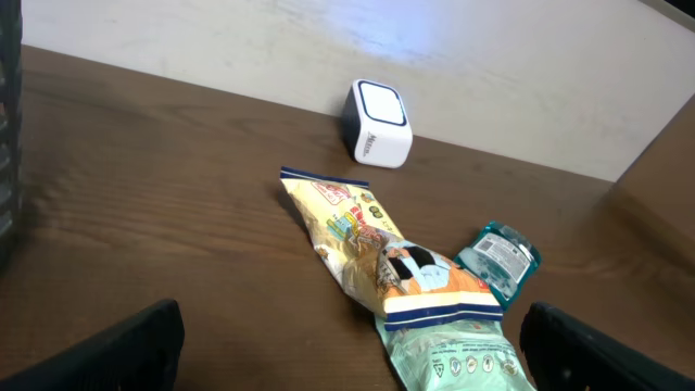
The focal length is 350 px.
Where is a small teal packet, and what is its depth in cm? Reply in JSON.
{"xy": [501, 256], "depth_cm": 38.1}
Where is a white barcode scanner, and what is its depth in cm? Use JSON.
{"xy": [377, 134], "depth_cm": 48.9}
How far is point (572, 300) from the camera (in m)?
0.433
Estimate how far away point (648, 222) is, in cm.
78.2
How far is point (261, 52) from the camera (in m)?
0.532
